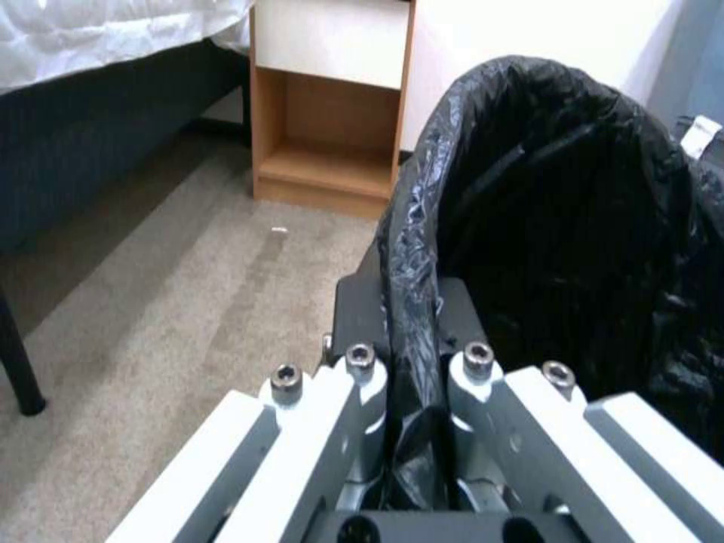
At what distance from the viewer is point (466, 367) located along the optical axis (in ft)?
0.289

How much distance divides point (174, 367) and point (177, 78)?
46.2cm

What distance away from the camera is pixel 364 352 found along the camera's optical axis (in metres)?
0.092

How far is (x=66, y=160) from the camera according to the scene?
1.692 ft

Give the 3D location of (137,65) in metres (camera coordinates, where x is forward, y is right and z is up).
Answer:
(0.640, -0.395, 0.272)

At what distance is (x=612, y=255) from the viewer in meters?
0.203

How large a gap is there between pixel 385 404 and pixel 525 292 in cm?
15.8

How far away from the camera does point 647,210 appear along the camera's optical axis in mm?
190

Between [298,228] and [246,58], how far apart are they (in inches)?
17.92

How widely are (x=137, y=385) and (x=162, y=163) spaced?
0.739m

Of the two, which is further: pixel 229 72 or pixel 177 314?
pixel 229 72

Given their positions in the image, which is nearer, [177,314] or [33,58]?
[33,58]

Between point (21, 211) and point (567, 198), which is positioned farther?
point (21, 211)

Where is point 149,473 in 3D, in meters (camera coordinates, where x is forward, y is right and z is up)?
(0.477, -0.279, -0.200)

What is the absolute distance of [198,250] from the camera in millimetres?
841

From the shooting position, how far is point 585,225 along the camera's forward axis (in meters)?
0.200

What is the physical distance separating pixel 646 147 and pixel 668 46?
4.500ft

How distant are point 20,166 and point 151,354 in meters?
0.274

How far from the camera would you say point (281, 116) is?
1193mm

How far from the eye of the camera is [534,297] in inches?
8.62

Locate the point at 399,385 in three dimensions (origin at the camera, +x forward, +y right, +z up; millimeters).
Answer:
(89, 9, -21)

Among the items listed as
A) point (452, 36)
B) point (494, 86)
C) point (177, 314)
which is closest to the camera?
point (494, 86)

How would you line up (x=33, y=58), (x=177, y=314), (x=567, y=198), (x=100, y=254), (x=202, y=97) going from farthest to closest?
(x=202, y=97) > (x=100, y=254) > (x=177, y=314) > (x=33, y=58) > (x=567, y=198)
